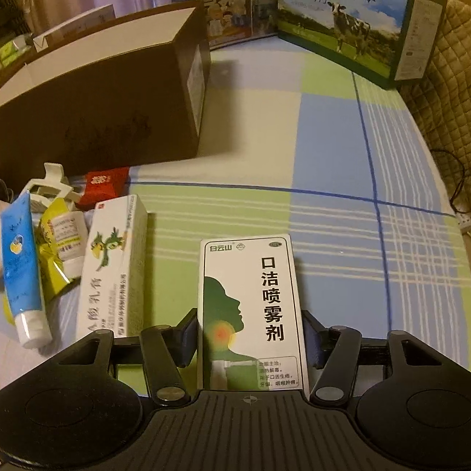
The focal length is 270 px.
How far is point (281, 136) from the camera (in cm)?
26.4
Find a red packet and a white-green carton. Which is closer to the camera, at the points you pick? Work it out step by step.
Red packet: at (104, 185), depth ~ 21.3 cm
White-green carton: at (251, 342), depth ~ 12.1 cm
Compare the depths: 12.1 < 21.3
Closer to the camera: white-green carton
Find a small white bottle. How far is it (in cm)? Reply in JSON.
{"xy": [70, 229], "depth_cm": 16.8}
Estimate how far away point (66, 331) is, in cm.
16.9
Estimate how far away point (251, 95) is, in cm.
30.8
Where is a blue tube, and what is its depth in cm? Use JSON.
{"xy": [21, 278], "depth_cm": 15.9}
